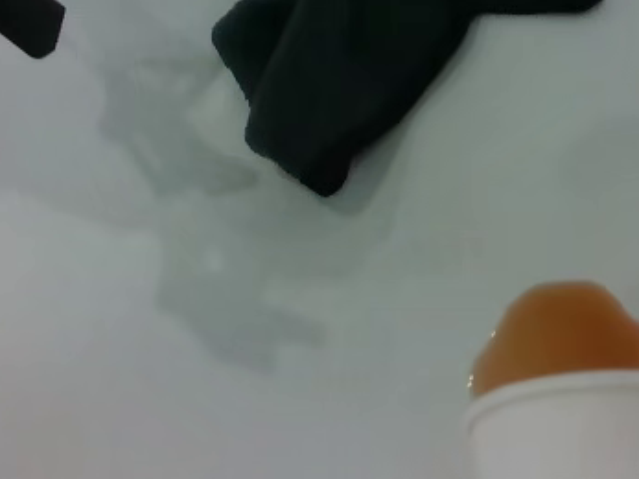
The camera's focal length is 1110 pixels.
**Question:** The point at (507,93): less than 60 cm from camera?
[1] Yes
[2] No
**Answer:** 1

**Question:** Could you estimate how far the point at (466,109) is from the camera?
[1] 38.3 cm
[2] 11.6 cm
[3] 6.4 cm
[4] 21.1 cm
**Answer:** 1

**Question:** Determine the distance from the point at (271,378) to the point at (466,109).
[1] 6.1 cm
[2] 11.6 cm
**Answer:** 2

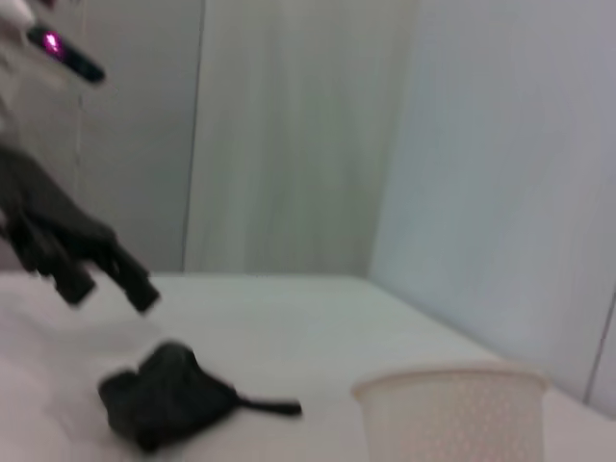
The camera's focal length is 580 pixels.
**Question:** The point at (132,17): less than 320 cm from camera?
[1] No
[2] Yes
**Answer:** 2

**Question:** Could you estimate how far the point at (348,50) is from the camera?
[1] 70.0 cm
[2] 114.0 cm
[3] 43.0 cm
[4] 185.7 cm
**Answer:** 2

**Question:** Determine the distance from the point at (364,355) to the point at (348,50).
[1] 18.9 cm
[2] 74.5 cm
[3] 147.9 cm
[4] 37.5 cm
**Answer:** 2

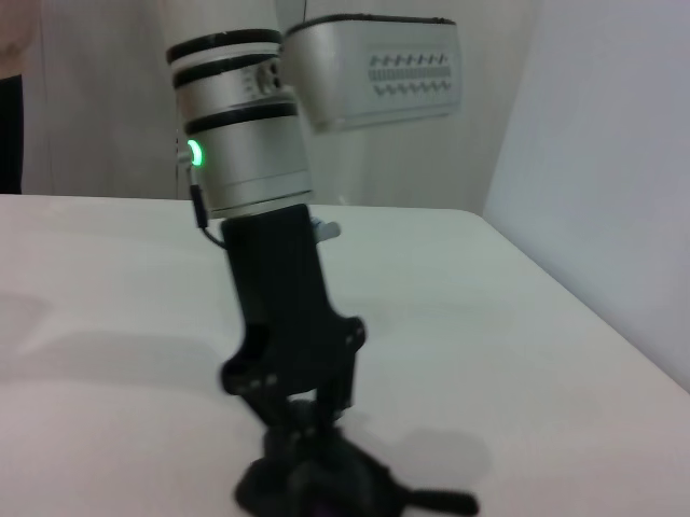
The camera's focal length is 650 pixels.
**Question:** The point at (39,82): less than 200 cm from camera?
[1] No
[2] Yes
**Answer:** 2

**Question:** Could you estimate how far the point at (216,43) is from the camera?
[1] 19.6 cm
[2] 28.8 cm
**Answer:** 2

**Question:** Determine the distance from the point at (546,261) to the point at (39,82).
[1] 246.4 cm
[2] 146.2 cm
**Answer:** 2

